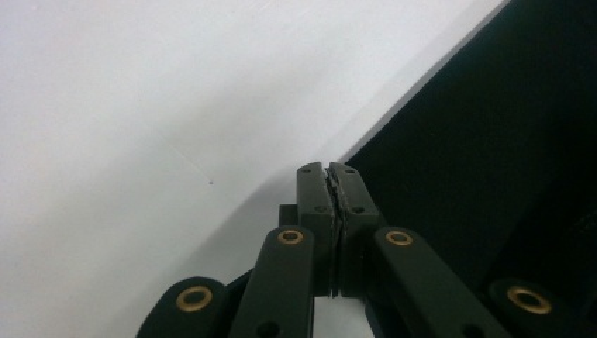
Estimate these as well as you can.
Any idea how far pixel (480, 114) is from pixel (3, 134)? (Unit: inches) It comes to 7.9 inches.
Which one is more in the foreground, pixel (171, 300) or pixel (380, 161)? The nearer one is pixel (171, 300).
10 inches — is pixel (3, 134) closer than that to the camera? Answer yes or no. yes
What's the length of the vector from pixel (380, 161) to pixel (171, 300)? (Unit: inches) Best guess: 3.6 inches.
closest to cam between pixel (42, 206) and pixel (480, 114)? Closer: pixel (42, 206)
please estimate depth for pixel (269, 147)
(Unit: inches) It's roughly 5.0 inches from the lens.
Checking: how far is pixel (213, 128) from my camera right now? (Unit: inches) Roughly 5.1 inches from the viewpoint.
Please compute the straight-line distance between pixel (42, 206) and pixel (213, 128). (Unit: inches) Somewhere around 2.7 inches.
